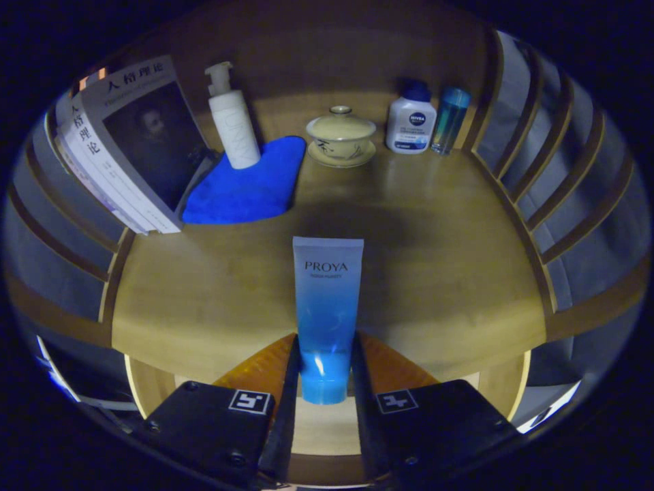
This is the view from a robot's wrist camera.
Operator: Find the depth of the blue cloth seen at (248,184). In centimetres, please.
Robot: 23.6 cm.
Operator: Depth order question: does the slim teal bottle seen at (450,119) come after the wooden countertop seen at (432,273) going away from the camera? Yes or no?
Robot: Yes.
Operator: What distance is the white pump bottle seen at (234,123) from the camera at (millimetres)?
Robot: 201 mm.
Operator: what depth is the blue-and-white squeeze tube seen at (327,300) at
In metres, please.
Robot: 0.113 m.
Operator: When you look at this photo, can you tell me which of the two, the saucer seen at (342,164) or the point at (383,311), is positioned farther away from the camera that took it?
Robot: The saucer seen at (342,164).
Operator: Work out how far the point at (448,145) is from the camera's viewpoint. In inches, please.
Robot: 10.4 in.
